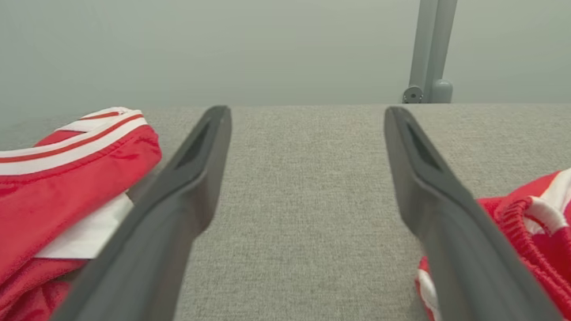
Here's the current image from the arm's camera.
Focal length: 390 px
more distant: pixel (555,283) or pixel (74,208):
pixel (74,208)
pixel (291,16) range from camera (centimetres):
62.3
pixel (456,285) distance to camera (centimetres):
6.9
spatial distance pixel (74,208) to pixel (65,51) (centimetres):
55.6
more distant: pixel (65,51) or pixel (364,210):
pixel (65,51)
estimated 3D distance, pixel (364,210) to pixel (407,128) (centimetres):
17.8
